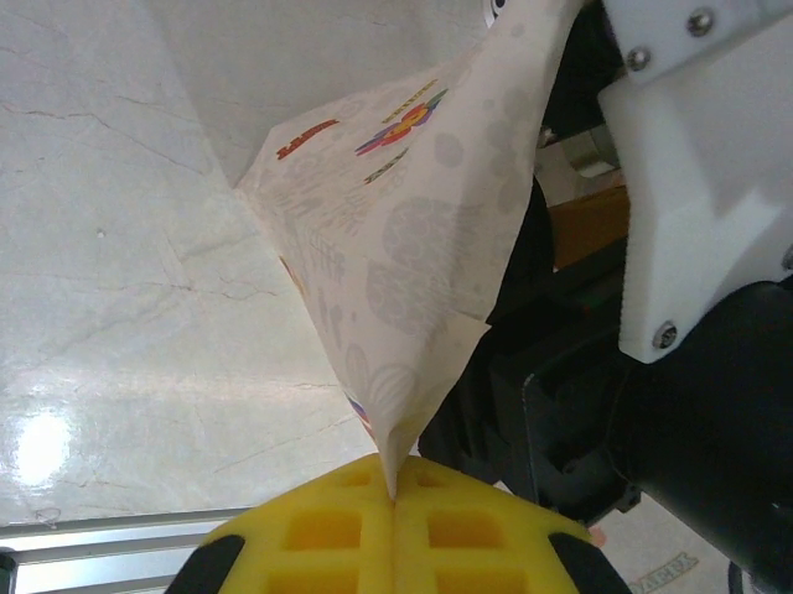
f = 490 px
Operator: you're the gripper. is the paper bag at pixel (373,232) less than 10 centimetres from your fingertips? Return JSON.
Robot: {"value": true}
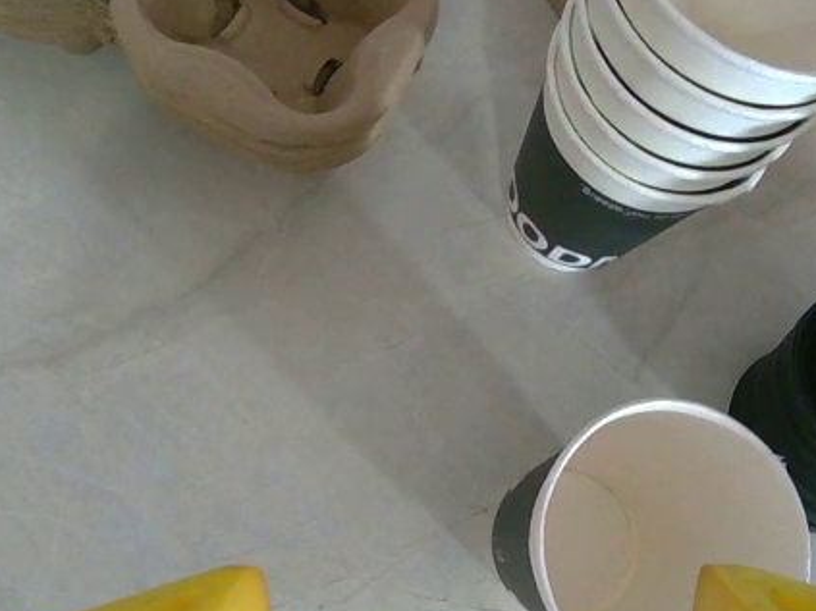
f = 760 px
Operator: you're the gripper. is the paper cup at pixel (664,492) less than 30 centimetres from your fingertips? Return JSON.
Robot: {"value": true}
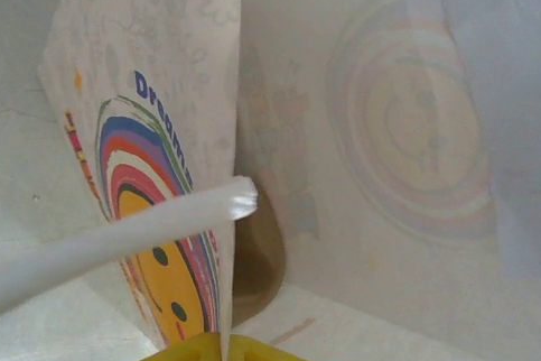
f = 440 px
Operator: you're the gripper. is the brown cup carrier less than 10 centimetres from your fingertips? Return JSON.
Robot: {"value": false}
